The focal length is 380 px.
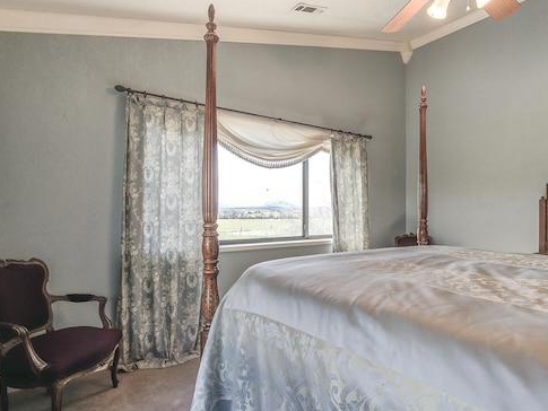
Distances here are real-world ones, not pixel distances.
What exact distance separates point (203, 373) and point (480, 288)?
47.2 inches

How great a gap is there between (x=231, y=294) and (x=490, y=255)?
138 centimetres

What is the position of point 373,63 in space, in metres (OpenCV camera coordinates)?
(1.14, -1.62, 4.32)

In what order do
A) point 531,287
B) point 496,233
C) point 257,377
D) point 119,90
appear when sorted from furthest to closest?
point 496,233 > point 119,90 > point 257,377 > point 531,287

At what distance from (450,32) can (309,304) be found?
12.6 ft

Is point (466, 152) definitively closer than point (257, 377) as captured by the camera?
No

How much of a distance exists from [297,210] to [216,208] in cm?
212

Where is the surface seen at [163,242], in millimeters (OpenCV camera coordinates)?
(-872, 289, 3053)

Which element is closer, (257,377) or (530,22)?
(257,377)

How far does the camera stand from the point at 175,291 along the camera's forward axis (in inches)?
121

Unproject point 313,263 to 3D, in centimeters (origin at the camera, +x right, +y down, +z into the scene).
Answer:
(19, 27, 179)

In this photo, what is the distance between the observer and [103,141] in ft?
9.70

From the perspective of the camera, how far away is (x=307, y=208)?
404 centimetres

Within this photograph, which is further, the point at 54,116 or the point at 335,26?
the point at 335,26

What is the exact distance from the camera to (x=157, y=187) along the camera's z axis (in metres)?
3.03

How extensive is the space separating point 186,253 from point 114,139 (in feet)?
3.46

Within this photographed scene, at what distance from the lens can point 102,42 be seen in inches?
116

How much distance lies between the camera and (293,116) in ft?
12.6

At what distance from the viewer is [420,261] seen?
1830 mm

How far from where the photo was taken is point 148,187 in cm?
300

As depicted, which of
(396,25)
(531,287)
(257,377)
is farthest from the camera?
(396,25)

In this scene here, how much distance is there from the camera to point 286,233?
395cm

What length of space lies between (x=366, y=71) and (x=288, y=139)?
1358mm
